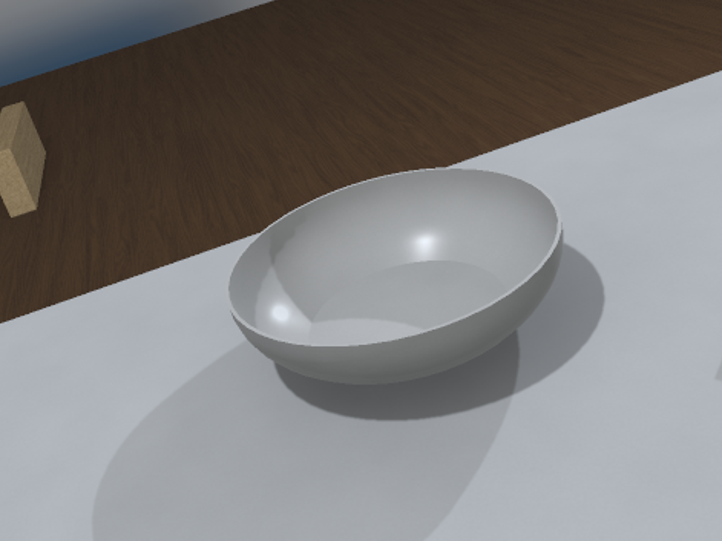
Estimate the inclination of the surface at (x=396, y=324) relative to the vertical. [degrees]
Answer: 90
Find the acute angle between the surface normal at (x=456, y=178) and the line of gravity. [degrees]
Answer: 84
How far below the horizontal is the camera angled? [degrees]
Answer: 29
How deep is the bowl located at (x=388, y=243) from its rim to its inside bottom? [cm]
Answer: 2.7
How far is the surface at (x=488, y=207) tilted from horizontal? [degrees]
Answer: 60
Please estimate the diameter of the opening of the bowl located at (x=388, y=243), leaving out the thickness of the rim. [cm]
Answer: 10.5
